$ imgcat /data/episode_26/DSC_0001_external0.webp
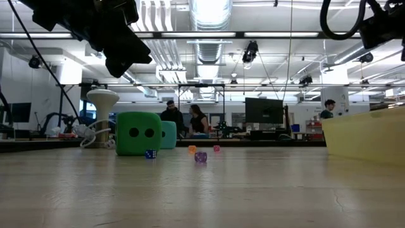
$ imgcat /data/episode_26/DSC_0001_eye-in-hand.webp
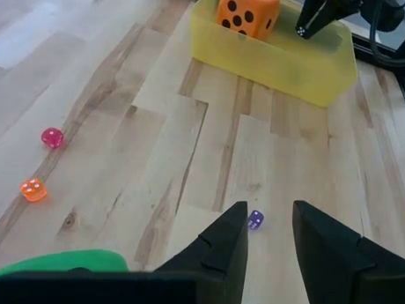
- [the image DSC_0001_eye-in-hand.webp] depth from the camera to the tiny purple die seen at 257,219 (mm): 283
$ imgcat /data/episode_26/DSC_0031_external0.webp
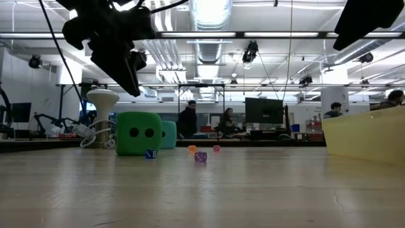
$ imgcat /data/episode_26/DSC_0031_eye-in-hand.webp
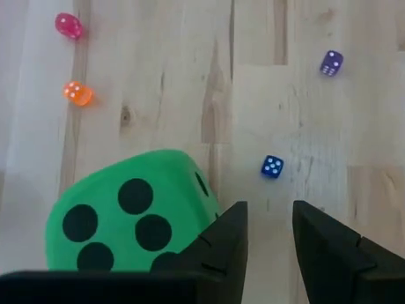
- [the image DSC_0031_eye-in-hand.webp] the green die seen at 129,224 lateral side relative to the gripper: left
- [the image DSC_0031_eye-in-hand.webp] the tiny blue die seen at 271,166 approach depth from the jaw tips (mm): 96
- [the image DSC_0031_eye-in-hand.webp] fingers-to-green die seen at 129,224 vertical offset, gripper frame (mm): down by 17
